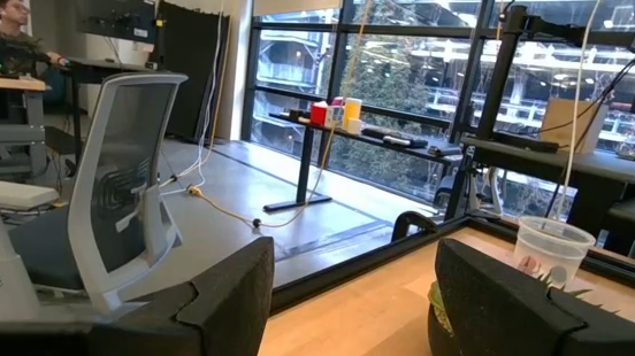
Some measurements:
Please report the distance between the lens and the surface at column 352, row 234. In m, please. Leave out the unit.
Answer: 2.645
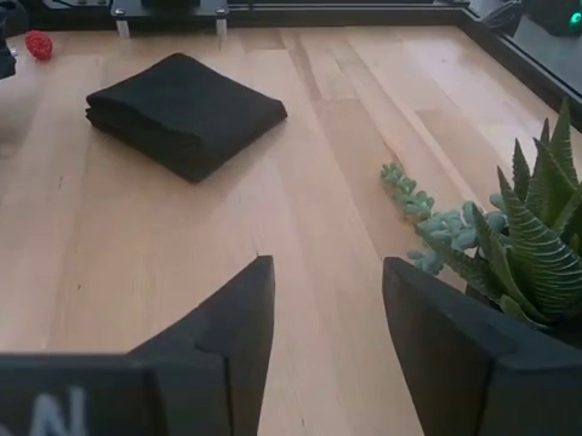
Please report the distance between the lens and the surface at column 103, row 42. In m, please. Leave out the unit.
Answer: 0.408
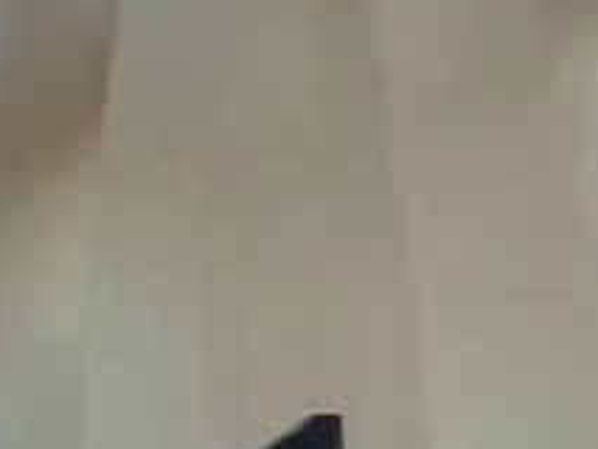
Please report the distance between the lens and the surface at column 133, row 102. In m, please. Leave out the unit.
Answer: 0.306
